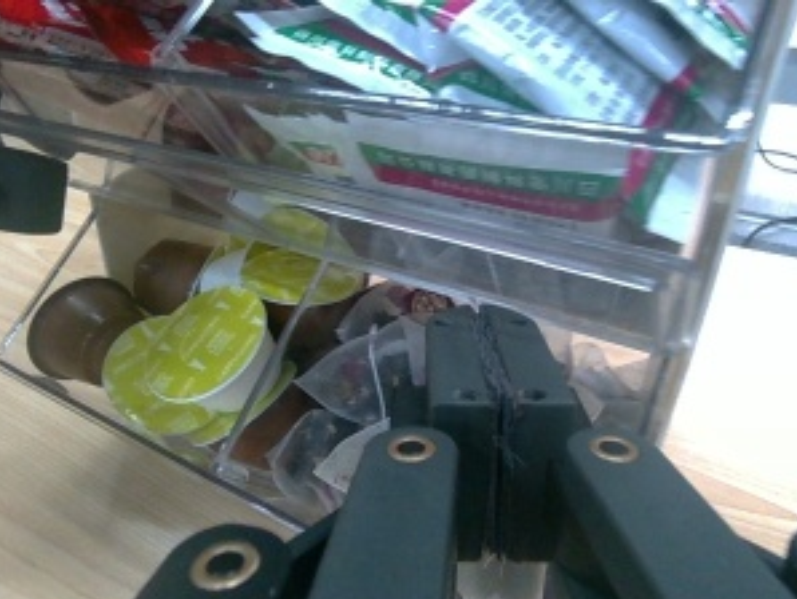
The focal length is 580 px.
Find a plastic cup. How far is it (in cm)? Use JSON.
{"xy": [86, 314], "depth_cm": 25.9}
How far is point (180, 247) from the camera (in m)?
0.29
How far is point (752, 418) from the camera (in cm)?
29.8
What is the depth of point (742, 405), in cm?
30.5
